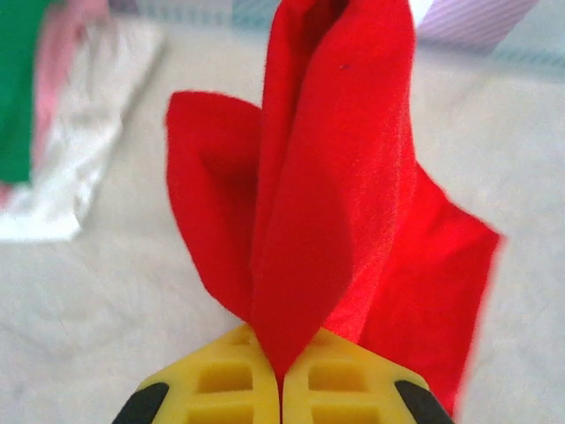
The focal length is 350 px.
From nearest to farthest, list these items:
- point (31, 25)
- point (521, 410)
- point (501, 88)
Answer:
point (31, 25) → point (521, 410) → point (501, 88)

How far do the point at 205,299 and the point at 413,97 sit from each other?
0.247 m

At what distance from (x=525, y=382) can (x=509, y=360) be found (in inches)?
0.71

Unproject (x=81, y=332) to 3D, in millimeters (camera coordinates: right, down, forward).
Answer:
(-133, 81, 233)

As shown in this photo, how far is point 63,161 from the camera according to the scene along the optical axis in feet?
0.785

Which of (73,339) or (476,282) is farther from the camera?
(476,282)

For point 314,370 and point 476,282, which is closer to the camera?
point 314,370

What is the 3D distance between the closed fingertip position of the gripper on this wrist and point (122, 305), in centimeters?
18.6

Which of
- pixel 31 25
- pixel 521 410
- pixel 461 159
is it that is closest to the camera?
pixel 31 25

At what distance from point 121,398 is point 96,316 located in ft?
0.185

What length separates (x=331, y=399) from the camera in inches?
2.29

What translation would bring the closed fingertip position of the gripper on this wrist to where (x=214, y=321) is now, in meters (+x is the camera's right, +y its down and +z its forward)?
(-0.045, 0.041, 0.151)

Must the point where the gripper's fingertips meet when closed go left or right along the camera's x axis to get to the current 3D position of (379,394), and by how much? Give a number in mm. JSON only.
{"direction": "right", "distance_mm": 17}

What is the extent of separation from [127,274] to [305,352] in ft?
0.676

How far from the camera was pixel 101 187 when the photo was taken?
25.9 centimetres

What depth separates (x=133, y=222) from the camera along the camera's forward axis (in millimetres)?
256

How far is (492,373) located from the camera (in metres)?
0.253

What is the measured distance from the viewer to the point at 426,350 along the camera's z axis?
24.7 cm

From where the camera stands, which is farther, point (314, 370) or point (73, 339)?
point (73, 339)

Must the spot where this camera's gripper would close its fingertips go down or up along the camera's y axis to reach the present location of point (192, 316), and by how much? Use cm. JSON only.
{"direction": "down", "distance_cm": 3.7}

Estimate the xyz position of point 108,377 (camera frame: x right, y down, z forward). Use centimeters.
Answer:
(-11.2, 10.9, 22.8)

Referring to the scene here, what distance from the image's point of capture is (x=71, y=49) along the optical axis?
247 mm

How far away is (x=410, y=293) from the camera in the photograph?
0.841 feet

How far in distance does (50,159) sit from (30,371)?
0.141 meters

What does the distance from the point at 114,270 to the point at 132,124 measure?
11.6 centimetres

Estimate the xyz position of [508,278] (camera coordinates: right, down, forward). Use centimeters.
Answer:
(18.4, 5.2, 27.3)

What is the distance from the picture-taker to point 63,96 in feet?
0.808
